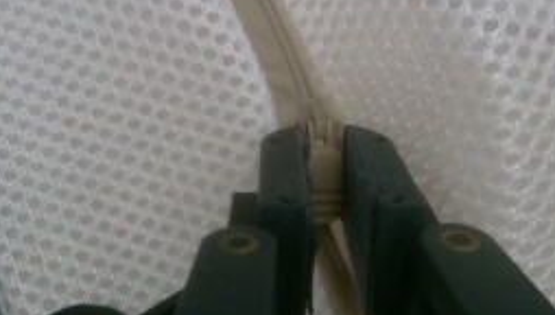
The additional distance from the camera to the point at (394, 5), beyond the point at (237, 257), is 0.06 m.
The camera is separated from the point at (302, 112) by 0.09 m.
Between the point at (99, 235) and the point at (215, 55), the one that lies farther from the camera is the point at (99, 235).
The vector from the point at (99, 235) to the point at (331, 141) has a length of 0.07 m.
From the lens, the point at (331, 141) is about 0.09 m away.
The point at (143, 103) appears at a camera distance of 0.10 m.
